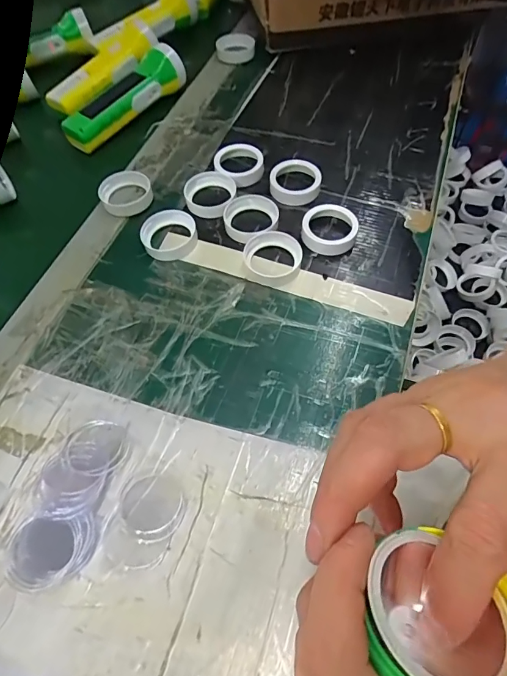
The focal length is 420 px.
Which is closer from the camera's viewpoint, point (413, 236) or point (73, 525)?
point (73, 525)

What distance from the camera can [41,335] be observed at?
365 mm

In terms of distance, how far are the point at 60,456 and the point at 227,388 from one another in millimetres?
133

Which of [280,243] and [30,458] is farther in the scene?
[280,243]

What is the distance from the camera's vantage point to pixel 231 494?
29.6cm

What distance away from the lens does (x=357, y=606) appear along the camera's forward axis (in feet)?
0.398

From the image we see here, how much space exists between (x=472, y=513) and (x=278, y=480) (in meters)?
0.184

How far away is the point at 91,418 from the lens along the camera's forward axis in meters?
0.325

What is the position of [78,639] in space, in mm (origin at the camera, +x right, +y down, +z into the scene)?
(-107, 184, 256)

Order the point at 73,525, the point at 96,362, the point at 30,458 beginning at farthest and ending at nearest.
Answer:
the point at 96,362 > the point at 30,458 > the point at 73,525

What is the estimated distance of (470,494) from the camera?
0.134 m

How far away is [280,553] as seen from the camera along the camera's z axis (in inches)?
10.83

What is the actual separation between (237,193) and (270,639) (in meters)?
0.387

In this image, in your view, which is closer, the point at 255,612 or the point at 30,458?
the point at 255,612

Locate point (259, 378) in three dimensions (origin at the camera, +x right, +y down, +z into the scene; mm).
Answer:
(5, 33, 341)

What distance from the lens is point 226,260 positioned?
0.397 metres

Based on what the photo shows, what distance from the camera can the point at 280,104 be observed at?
51.2cm

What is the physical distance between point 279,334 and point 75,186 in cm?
35.0

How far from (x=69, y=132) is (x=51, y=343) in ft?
0.885

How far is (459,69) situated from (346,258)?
362mm

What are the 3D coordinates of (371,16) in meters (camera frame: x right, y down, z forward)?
(0.158, -0.430, 0.560)

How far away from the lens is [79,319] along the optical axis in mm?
373

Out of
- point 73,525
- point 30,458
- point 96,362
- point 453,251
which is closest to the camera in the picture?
point 73,525
